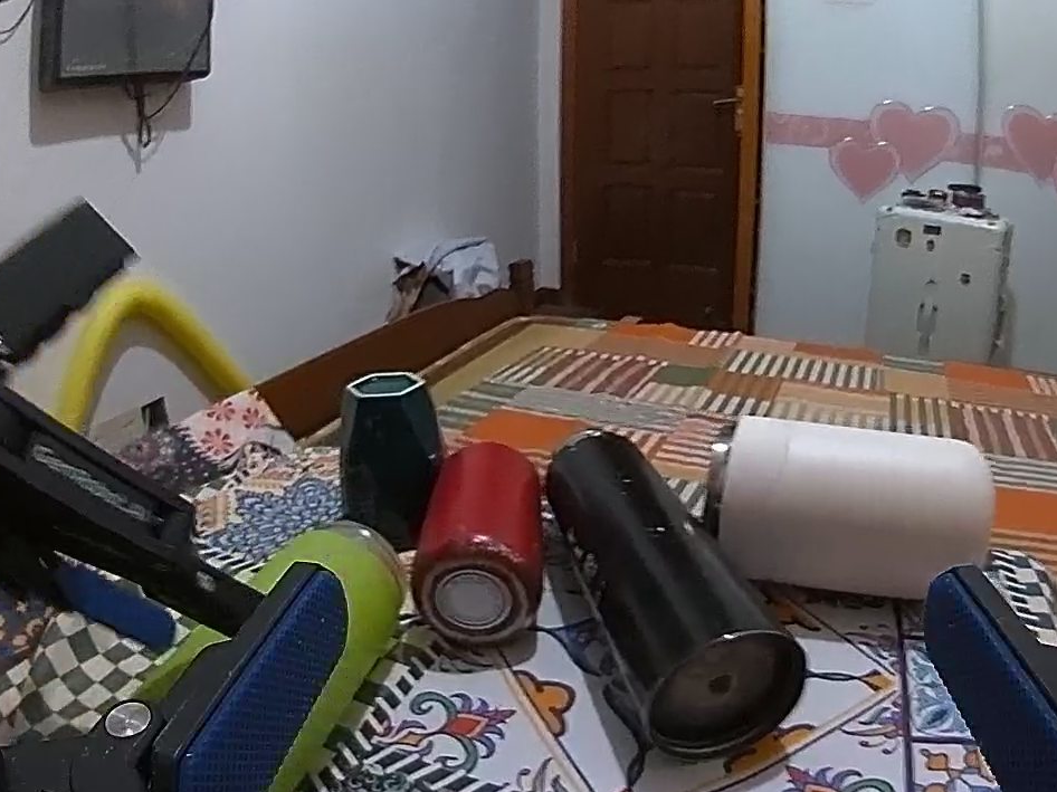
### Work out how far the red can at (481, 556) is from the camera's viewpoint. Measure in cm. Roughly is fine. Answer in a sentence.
The distance between the lens and the red can at (481, 556) is 28 centimeters.

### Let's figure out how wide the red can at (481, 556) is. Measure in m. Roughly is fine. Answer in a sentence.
The red can at (481, 556) is roughly 0.05 meters across.

